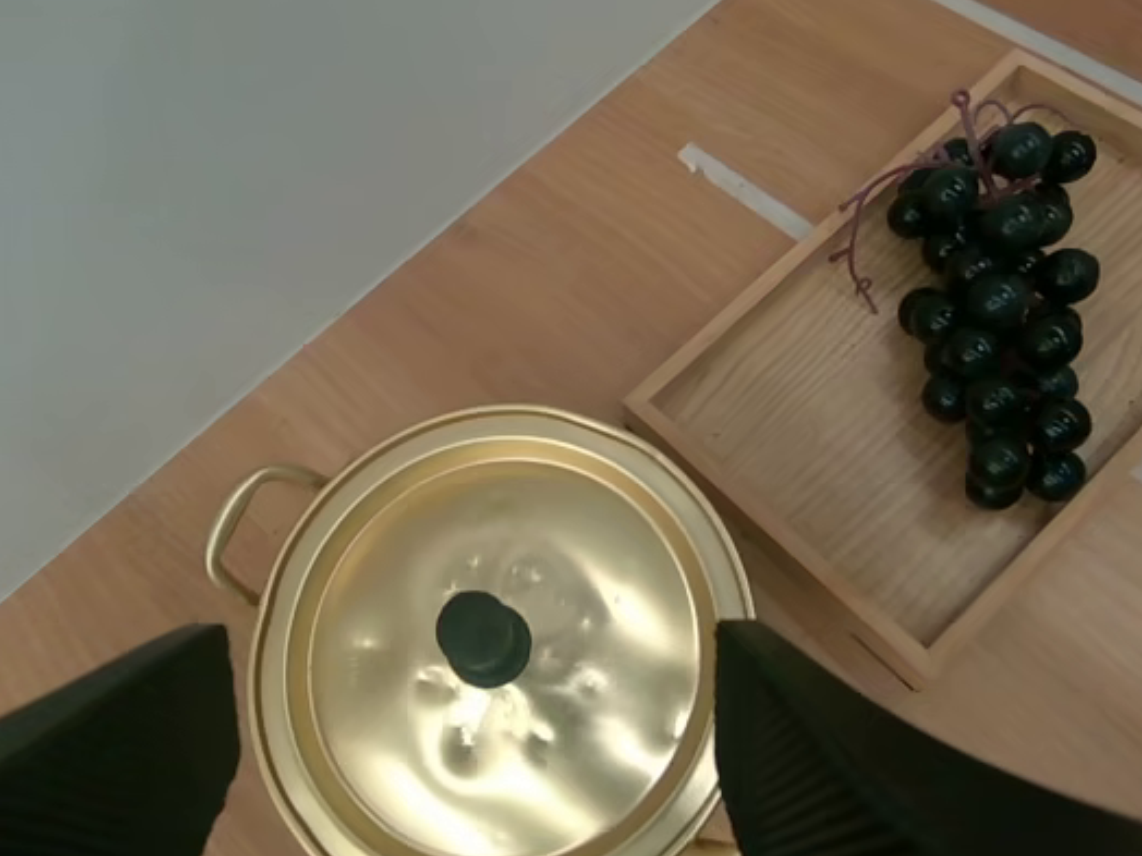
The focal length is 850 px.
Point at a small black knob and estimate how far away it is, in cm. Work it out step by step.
Position in the image: (482, 634)
Edges: (453, 668), (510, 611)
Apparent size = sqrt((510 - 453)^2 + (668 - 611)^2) = 81 px
Actual size ≈ 2.4 cm
Distance = focal length * actual size / apparent size = 850 * 2.4 / 81 = 25.2 cm
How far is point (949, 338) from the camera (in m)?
0.324
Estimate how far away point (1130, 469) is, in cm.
31.6
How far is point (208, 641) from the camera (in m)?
0.110
